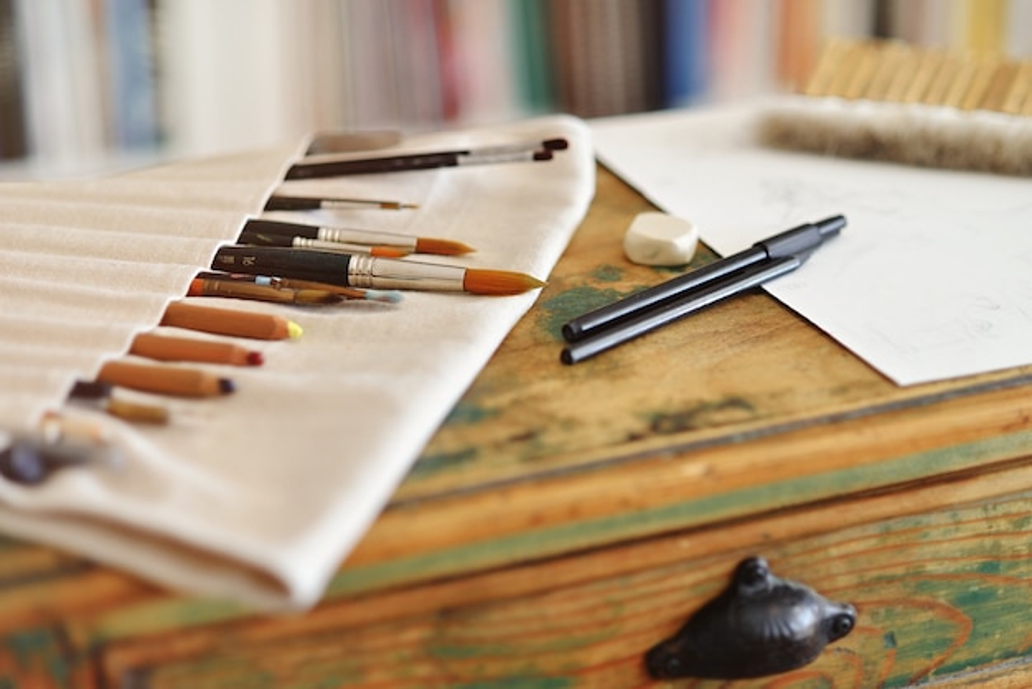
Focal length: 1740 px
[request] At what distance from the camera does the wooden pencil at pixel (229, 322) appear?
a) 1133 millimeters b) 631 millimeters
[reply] b
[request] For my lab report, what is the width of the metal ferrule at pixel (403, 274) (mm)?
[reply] 11 millimeters
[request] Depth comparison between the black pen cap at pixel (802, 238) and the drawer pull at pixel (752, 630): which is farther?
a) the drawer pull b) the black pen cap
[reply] b
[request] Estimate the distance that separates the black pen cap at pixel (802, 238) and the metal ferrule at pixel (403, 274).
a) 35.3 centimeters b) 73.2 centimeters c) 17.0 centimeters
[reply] c
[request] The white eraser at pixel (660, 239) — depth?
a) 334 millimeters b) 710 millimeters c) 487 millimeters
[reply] b
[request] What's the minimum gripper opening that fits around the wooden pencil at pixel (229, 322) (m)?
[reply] 0.009 meters
